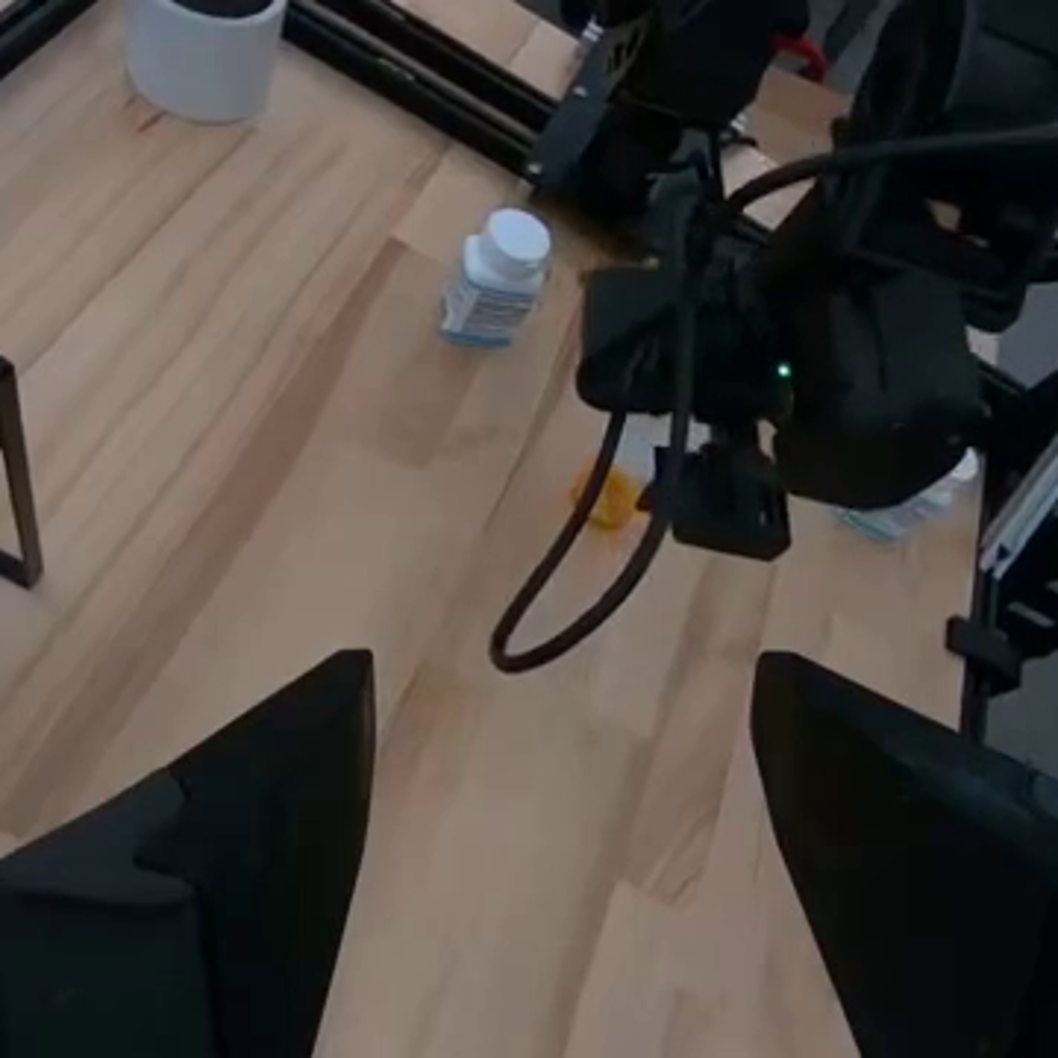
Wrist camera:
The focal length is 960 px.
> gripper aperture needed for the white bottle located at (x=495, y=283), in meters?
The white bottle located at (x=495, y=283): about 0.050 meters.
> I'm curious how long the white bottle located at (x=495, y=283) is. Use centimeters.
It comes to about 8.9 centimeters.
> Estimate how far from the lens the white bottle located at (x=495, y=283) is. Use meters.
That's 0.559 meters.
